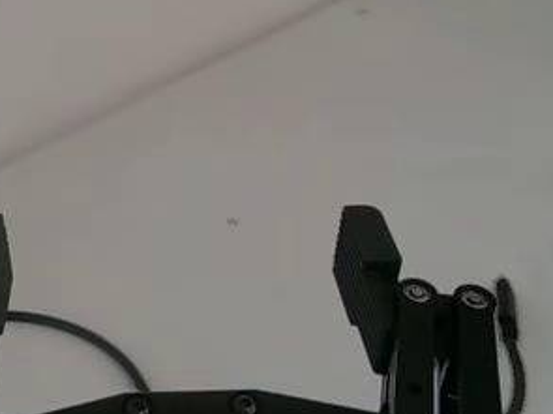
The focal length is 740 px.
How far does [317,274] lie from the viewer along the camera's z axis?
36.8cm

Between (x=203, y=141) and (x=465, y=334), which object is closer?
(x=465, y=334)

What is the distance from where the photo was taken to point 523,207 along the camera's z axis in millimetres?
376

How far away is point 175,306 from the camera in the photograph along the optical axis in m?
0.37

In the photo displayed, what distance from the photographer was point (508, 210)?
375mm

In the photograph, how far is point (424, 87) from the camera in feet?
1.58

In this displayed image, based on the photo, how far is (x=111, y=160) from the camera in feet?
1.56

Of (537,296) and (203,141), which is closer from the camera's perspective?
(537,296)

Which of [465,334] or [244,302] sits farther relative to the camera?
[244,302]

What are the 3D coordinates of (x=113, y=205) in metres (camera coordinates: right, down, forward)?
(-0.099, -0.001, 0.441)

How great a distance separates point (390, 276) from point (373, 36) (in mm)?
425

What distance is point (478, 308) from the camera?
0.490 feet

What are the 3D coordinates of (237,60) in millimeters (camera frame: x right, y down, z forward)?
(-30, -110, 555)

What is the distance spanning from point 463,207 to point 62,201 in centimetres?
23.2

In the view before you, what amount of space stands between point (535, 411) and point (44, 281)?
0.799 feet

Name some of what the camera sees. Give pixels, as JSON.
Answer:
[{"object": "cord", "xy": [57, 321]}]

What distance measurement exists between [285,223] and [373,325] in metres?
0.25

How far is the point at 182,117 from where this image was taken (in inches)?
19.85
